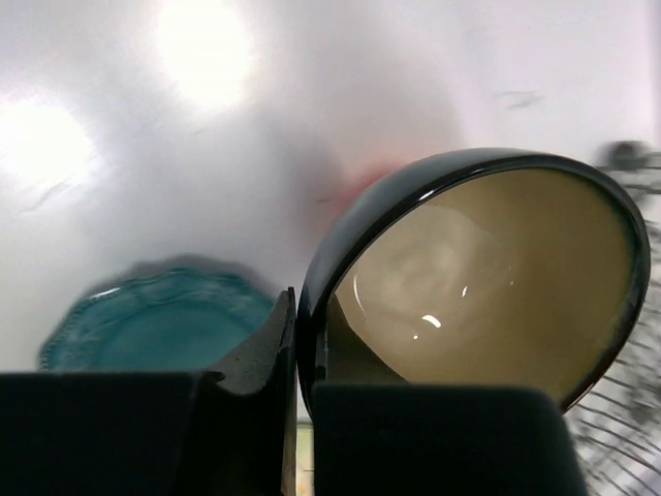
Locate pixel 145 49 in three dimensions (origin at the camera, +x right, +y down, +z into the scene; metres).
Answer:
(-0.120, -0.131, 0.261)

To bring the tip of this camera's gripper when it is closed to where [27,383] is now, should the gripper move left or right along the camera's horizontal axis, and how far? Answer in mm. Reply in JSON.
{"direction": "left", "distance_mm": 19}

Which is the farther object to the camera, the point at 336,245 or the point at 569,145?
the point at 569,145

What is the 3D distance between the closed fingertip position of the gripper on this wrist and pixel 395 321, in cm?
5.4

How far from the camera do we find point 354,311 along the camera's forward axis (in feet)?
0.57

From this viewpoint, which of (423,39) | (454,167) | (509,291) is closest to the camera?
(454,167)

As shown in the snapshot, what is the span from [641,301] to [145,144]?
0.958 ft

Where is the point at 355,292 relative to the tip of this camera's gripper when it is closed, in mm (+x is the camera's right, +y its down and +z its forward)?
(17, 1, 26)

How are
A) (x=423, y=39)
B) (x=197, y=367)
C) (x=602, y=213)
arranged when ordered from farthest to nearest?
(x=197, y=367) > (x=423, y=39) > (x=602, y=213)

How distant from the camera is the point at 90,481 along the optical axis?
0.03 metres

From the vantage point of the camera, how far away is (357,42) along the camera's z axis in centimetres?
30.5

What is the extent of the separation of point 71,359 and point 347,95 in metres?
0.29

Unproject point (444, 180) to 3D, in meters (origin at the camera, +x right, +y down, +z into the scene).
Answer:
(0.030, -0.018, 0.105)

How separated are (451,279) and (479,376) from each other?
1.78 inches

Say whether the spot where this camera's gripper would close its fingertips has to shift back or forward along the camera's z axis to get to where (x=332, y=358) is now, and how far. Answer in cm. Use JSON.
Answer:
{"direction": "back", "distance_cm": 6.4}

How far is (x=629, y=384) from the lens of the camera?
59.4 centimetres

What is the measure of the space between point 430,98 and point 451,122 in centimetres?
3.1

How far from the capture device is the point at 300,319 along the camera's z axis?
0.12 metres

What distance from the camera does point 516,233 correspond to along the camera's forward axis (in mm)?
167

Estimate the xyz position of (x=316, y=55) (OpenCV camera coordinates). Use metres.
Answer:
(-0.009, -0.145, 0.298)

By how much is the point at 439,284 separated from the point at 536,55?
0.29 meters

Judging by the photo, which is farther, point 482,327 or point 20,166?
point 20,166

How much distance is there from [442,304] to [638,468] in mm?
754

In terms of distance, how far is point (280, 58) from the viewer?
11.44 inches

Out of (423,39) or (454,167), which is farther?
(423,39)

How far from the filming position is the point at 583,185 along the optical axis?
0.13 meters

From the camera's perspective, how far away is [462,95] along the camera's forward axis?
35.0 cm
